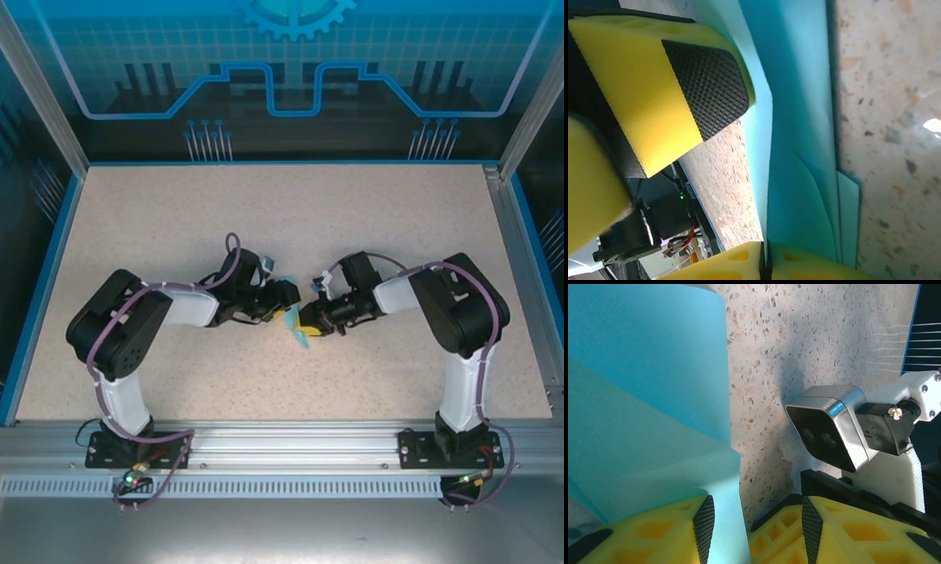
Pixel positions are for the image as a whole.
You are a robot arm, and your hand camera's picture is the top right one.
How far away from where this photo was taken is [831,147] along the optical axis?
0.061m

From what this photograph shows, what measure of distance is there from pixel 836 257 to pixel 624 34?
0.081m

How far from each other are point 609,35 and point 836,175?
0.069m

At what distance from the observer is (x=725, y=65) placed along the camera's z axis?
6.9 cm

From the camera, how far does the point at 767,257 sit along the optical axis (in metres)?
0.077

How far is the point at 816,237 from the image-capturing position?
3.10 inches

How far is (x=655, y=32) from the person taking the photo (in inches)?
3.10

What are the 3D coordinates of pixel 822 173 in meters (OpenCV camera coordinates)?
(0.016, 0.008, 0.066)

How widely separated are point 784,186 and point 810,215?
0.011 meters

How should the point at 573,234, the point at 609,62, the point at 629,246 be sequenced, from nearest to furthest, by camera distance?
the point at 573,234
the point at 609,62
the point at 629,246

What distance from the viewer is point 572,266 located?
0.356 metres

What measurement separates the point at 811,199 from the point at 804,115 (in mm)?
24

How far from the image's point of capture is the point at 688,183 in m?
0.466

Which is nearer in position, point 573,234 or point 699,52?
point 573,234

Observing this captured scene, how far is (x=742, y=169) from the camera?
0.459 ft

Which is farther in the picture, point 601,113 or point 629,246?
point 629,246

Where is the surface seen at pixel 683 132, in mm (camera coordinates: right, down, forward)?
(-21, -2, 85)

